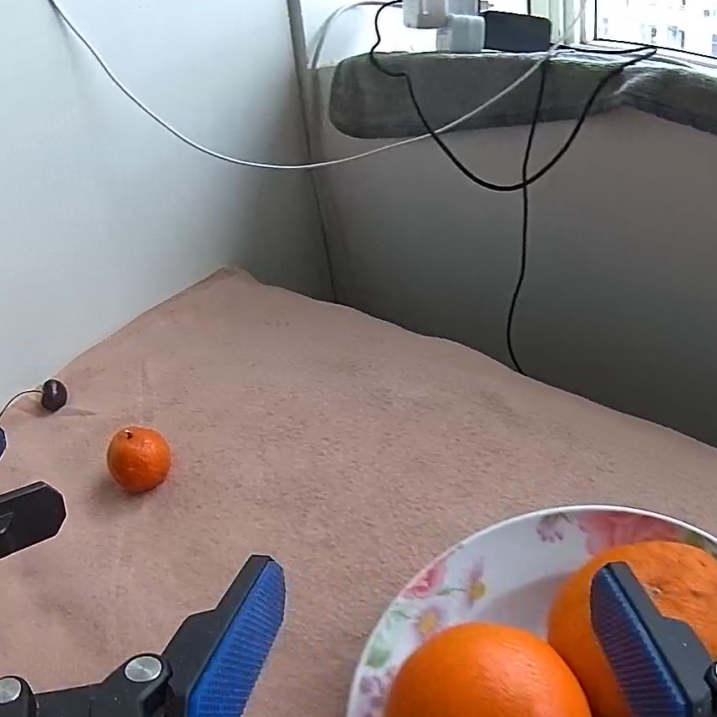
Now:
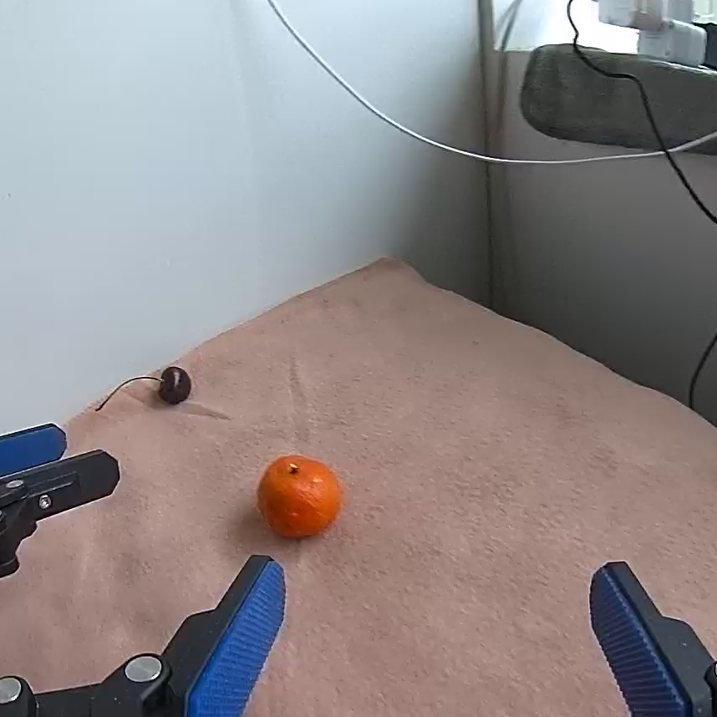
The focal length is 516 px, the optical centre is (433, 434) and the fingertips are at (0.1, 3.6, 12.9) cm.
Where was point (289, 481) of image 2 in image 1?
[126, 444]
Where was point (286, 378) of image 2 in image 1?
[138, 376]
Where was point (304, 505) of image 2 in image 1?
[138, 460]
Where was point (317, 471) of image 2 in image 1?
[148, 435]
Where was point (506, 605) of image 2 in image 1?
[291, 518]
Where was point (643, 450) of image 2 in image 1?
[418, 386]
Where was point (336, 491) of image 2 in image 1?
[164, 450]
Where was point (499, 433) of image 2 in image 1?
[296, 390]
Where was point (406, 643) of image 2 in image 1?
[214, 556]
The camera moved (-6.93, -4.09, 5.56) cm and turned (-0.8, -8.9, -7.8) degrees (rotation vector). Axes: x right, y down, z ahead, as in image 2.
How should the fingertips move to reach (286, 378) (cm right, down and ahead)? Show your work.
Match in image 1: (138, 376)
Lens distortion: too large to triangulate
Depth ≈ 33.6 cm
Right of the camera ≈ -9.9 cm
Down from the camera ≈ -3.7 cm
Offset = (right, down, depth) - fingertips = (-9.9, -3.7, 33.6) - (0.1, 3.6, 12.9) = (-10.0, -7.3, 20.7) cm
Between the fingers? no
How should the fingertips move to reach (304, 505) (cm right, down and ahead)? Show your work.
Match in image 1: (138, 460)
Lens distortion: noticeable, but triangulation still works here
With the camera's turn undone = (138, 460) rotated by (0.8, 8.9, 7.8) degrees = (236, 419)
Shift in y = 419 - 505 = -86 px
Pixels from centre = 419 - 434 = -15 px
Depth = (focal length · move down - pixels from centre · move ahead) / shift = (516 · (-4.09) - (-15) · 5.56) / (-86) = (-2110.44 - (-83.4)) / (-86) = -2027.04 / (-86) = 23.6 cm
Right of the camera ≈ -6.1 cm
Down from the camera ≈ 3.3 cm
Offset = (right, down, depth) - fingertips = (-6.1, 3.3, 23.6) - (0.1, 3.6, 12.9) = (-6.2, -0.3, 10.7) cm
Between the fingers? no
